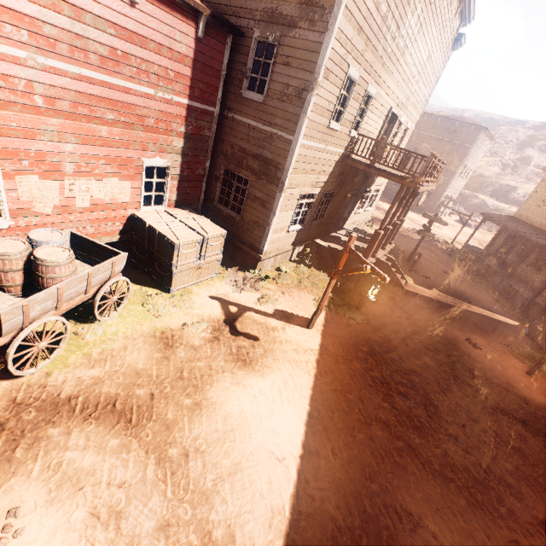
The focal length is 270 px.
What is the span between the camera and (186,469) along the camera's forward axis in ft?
15.3

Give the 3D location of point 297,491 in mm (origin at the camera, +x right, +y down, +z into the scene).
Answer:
(435, 3914, 4883)

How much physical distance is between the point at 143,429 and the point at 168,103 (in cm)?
795

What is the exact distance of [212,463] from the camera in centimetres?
486

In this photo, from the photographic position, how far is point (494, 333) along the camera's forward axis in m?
12.7

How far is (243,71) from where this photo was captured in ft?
28.0

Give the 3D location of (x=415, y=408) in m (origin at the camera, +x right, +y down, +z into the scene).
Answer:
(3.87, 3.67, 7.40)

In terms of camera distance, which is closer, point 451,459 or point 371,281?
point 451,459

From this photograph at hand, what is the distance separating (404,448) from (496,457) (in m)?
2.65

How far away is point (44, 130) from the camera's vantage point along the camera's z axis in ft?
18.9

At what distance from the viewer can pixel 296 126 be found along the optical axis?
26.4 ft

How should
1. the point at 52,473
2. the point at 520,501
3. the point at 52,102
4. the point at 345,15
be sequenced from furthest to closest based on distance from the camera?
the point at 345,15, the point at 520,501, the point at 52,102, the point at 52,473

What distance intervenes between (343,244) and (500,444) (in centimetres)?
930

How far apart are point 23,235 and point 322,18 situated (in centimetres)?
907

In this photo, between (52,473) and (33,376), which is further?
(33,376)

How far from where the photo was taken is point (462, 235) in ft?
107

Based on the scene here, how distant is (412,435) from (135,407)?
20.8ft

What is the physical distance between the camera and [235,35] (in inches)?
317

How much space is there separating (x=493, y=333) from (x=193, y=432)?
13.9 metres

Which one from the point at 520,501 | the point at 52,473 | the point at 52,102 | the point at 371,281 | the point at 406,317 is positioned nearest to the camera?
the point at 52,473

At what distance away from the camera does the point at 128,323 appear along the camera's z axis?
691 centimetres

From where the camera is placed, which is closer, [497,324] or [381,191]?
[497,324]

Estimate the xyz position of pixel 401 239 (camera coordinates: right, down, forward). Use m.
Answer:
(10.56, -2.77, 22.45)
